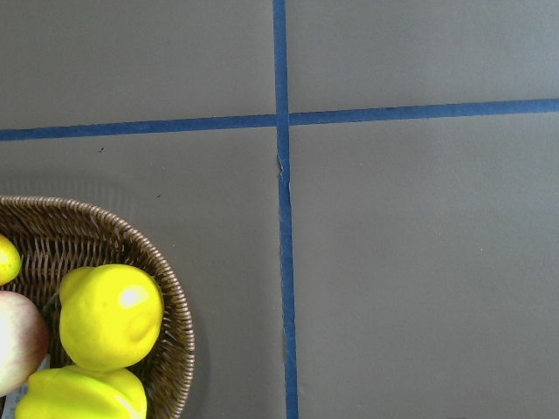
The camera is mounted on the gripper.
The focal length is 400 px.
Looking through the camera, point 399,50 is about 33.2 cm away.
Seen from the camera, point 248,13 lies at a depth of 34.2 cm.
The distance between the lens and point 75,72 is 35.7 cm.
The distance between the lens and point 370,386 is 34.9 cm.
